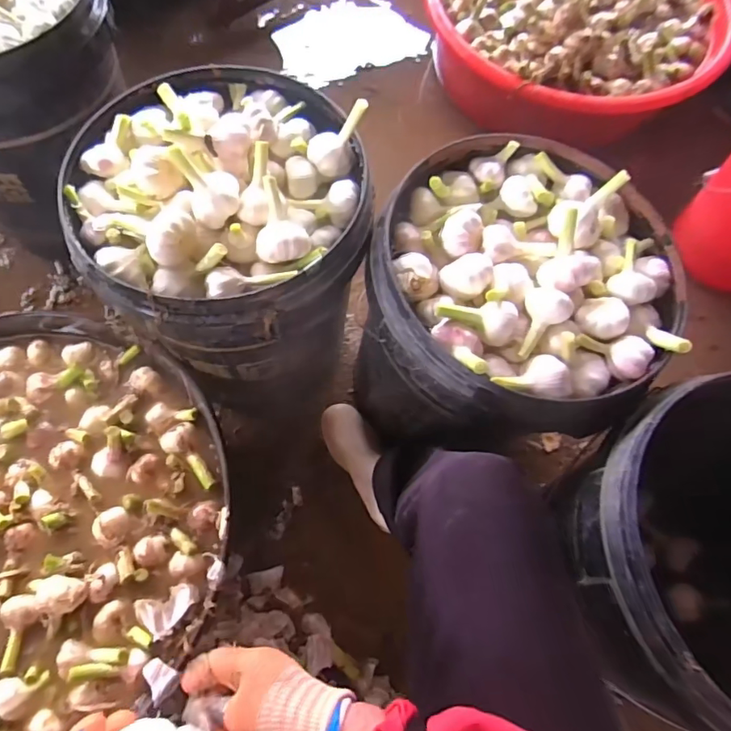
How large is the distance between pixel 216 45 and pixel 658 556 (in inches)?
60.57

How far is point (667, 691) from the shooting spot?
0.473m

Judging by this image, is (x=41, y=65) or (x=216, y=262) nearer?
(x=216, y=262)

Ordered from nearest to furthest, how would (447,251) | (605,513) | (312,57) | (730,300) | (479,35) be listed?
(605,513)
(447,251)
(730,300)
(479,35)
(312,57)

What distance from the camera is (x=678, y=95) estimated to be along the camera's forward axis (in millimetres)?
1095

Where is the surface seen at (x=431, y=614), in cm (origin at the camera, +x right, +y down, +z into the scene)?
(5.1, 19.8, 40.3)

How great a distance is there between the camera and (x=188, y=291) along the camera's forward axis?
21.55 inches

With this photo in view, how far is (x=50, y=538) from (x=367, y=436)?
49.3 cm

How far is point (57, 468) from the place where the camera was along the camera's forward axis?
2.272 ft

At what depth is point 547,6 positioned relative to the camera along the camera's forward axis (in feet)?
3.928

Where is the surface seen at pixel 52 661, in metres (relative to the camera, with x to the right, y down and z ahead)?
(-0.386, 0.365, 0.596)

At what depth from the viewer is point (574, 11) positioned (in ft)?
3.491

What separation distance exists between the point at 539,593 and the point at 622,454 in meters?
0.204

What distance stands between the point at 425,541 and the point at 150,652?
0.412 metres

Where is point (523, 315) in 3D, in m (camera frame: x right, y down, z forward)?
(0.166, -0.052, 0.551)

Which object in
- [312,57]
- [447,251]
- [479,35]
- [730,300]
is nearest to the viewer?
[447,251]

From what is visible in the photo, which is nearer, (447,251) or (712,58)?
(447,251)

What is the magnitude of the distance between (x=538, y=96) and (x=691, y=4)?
1.711ft

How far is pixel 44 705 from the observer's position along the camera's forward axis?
0.576 metres

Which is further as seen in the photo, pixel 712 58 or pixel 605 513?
pixel 712 58

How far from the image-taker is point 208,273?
551 mm

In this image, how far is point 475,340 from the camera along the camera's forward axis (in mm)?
557

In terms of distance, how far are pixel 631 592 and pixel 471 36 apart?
1.125 m
